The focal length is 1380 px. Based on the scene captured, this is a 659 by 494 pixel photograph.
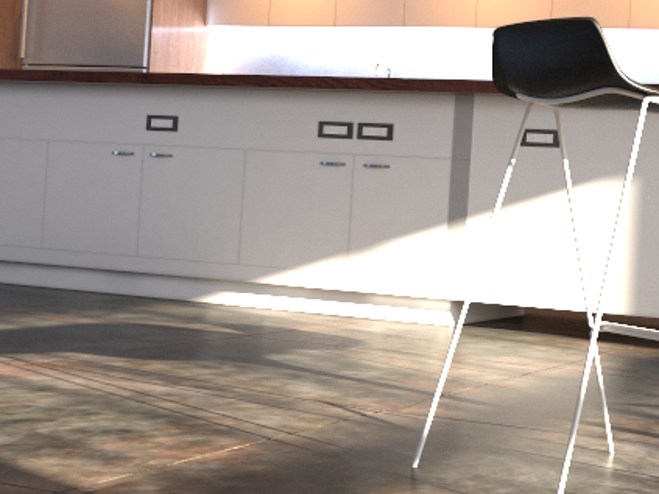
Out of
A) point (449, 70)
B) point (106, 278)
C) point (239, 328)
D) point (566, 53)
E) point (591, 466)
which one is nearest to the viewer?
point (566, 53)

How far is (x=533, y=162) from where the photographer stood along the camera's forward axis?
5226mm

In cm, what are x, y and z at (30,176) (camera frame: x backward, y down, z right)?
(-644, -32, -132)

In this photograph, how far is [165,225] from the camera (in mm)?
6073

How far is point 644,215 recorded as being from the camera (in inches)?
197

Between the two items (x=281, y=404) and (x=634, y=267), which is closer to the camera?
(x=281, y=404)

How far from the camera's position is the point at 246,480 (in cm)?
244

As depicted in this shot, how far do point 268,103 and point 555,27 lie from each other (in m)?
3.53

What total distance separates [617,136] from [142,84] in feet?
6.97

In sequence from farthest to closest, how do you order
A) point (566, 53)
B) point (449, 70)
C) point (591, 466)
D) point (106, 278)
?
point (449, 70) → point (106, 278) → point (591, 466) → point (566, 53)

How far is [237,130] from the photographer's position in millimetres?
5889

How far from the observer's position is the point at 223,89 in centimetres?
592

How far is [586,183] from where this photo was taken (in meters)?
5.12

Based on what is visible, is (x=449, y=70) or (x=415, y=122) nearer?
(x=415, y=122)

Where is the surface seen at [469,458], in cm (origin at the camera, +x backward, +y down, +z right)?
(-270, 41, 27)

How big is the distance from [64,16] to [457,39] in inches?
97.9

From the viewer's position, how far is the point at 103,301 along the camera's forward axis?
587cm

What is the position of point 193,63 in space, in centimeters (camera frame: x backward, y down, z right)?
(-913, -120, -87)

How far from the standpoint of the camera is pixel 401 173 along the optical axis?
5508 mm

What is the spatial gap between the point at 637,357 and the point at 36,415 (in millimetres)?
2277

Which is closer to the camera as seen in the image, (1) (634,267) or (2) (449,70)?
(1) (634,267)

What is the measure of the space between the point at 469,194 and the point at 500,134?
0.26 m

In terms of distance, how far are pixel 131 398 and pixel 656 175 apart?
2.42m
